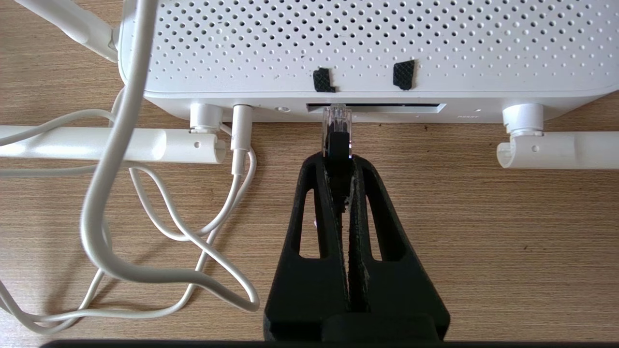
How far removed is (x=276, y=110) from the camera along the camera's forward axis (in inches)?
5.40

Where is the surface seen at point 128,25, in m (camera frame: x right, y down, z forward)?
(-0.079, -0.066, 0.133)

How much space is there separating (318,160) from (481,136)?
81mm

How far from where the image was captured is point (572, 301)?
0.433 ft

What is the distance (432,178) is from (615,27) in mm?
83

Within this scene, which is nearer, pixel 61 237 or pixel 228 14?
pixel 228 14

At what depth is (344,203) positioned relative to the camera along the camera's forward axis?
4.73 inches

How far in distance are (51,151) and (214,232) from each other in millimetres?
81

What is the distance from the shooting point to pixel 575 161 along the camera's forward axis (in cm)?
11.7

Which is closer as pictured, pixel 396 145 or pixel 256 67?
pixel 256 67

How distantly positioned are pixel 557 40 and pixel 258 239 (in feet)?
0.47

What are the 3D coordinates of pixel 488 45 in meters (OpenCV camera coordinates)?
(0.066, -0.050, 0.115)

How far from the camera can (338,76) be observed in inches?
4.74

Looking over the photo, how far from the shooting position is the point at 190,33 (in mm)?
129

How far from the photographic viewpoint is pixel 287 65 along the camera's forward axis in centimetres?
12.3

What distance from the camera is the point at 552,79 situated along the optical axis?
0.11 metres

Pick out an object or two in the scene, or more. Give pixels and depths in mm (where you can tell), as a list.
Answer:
- wooden table (483, 231): 139 mm
- thin white cord (145, 231)
- black ethernet cable (337, 149)
- router (367, 49): 120 mm

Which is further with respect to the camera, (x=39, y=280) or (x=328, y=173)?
(x=39, y=280)
